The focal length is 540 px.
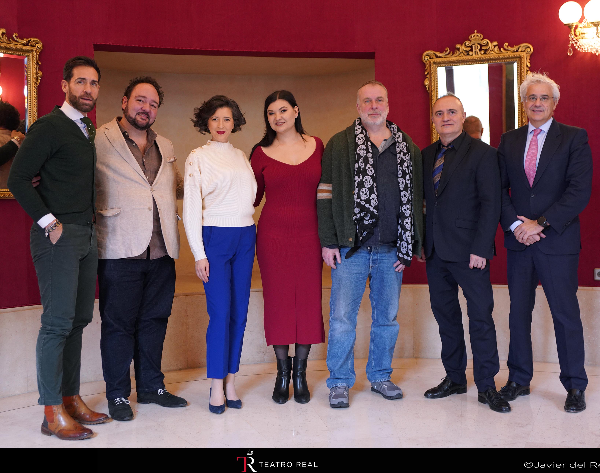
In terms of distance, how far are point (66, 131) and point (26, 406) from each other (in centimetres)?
182

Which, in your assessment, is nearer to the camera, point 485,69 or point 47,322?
point 47,322

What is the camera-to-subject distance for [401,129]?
3.97 meters

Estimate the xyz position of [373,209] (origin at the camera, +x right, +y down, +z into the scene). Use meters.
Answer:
(0.43, -0.15, 3.12)

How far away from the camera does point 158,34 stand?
4.05 metres

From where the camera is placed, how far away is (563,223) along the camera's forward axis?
304cm

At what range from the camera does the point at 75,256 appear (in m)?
2.77

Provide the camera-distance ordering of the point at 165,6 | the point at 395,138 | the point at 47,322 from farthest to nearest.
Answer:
1. the point at 165,6
2. the point at 395,138
3. the point at 47,322

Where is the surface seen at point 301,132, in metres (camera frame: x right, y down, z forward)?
(0.01, -0.65, 3.34)

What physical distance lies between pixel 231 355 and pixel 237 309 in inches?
11.1

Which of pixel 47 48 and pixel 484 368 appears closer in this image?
pixel 484 368

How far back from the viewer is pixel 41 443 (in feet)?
9.02

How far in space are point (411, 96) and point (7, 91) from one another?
2.96 metres

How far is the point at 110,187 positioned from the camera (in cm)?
302

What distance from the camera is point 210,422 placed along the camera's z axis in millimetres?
3002

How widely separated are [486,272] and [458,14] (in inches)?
87.6

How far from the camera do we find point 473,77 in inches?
165

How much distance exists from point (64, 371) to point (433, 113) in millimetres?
2610

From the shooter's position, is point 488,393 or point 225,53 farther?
point 225,53

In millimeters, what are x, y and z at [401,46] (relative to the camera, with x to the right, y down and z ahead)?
(814, -1532, 4312)

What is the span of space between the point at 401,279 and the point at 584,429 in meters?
1.25

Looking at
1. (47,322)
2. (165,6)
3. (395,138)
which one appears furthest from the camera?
(165,6)

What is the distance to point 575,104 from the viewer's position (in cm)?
407
